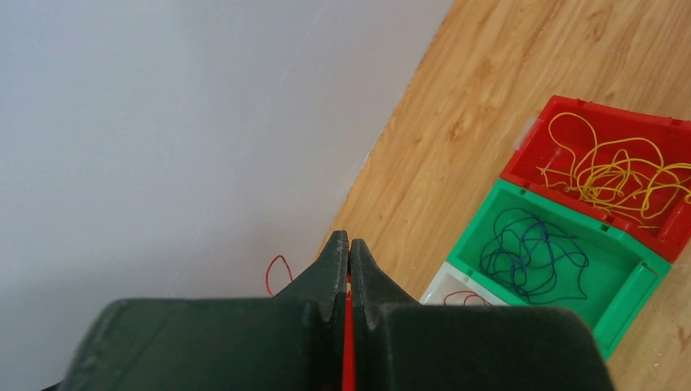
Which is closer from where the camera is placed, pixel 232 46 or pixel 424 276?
pixel 232 46

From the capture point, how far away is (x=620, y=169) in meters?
0.403

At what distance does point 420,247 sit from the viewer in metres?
0.552

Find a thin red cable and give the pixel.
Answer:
(277,273)

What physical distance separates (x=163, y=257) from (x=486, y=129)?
20.39 inches

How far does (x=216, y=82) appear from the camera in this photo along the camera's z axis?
0.458 metres

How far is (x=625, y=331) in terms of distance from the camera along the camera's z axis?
0.346m

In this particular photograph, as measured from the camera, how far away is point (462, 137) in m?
0.571

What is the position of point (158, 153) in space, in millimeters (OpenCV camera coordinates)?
(-245, -58, 444)

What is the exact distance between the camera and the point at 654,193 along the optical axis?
1.214 feet

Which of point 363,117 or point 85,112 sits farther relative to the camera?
point 363,117

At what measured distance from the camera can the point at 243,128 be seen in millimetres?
505

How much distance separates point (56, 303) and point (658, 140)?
28.11 inches

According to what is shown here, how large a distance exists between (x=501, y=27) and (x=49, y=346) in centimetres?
81.3

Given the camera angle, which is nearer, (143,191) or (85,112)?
(85,112)

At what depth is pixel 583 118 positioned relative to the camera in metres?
0.408

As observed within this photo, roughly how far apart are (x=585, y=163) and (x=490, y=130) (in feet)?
0.475

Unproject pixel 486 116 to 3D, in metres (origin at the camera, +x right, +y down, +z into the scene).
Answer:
(0.215, -0.132, 0.557)
